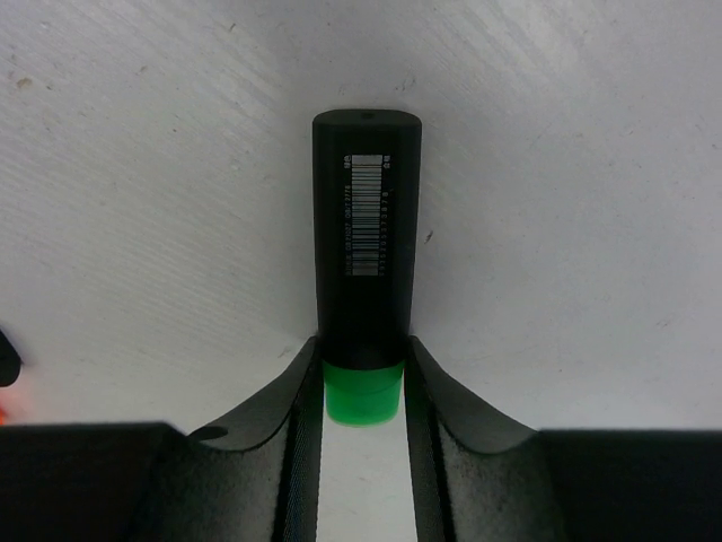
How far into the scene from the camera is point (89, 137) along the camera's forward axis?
0.104 meters

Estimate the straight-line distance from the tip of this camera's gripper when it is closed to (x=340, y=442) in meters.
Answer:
0.068

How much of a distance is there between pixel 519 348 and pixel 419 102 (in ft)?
0.306

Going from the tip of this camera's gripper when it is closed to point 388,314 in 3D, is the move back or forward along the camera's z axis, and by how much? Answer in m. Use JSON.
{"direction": "back", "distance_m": 0.028}

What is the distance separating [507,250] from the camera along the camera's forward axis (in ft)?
0.416

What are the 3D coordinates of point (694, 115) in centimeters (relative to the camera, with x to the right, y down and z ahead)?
(7.6, -3.8, 10.2)

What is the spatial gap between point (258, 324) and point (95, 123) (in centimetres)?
7.2

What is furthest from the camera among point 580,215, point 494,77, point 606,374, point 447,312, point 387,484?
point 387,484

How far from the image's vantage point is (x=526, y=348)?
0.154 metres

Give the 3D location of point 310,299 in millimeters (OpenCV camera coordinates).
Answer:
(-18, 7, 138)

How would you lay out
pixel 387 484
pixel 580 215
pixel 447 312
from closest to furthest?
pixel 580 215 → pixel 447 312 → pixel 387 484

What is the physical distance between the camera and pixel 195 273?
0.131 m

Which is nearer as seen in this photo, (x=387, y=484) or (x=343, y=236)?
(x=343, y=236)

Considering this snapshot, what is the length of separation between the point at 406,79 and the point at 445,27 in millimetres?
13

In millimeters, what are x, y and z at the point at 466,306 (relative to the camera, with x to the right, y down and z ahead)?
(31, 9, 141)

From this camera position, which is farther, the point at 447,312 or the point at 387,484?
the point at 387,484

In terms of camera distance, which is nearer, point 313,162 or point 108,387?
point 313,162

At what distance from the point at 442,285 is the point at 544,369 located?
0.059m

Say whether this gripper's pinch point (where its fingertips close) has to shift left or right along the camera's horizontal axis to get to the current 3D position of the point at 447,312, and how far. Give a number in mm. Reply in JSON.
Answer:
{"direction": "right", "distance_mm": 26}

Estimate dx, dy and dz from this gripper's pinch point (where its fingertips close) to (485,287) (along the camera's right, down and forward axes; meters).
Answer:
(0.037, -0.015, -0.014)

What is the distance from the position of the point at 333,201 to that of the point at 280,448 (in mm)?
57

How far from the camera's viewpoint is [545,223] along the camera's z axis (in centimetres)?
12.1

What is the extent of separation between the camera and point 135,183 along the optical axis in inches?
4.39

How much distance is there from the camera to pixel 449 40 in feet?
0.300

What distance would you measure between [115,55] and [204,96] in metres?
0.019

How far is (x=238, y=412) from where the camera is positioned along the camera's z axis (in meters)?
0.084

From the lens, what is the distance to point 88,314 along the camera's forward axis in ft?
0.462
